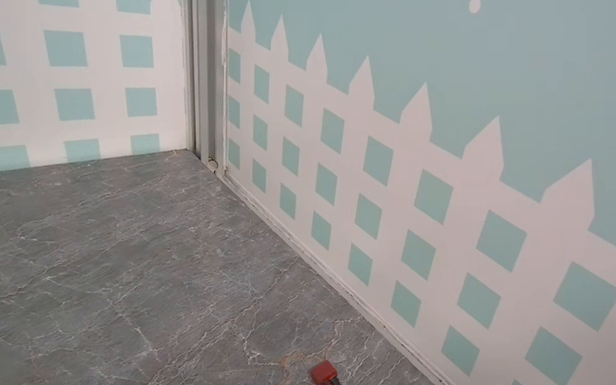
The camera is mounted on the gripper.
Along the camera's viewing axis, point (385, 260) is 35.5 cm out.
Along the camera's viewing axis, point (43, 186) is 43.2 cm out.
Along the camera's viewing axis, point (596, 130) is 20.4 cm out.
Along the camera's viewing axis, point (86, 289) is 32.3 cm out.
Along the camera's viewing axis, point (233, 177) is 52.3 cm out.
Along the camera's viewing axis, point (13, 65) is 46.2 cm out.
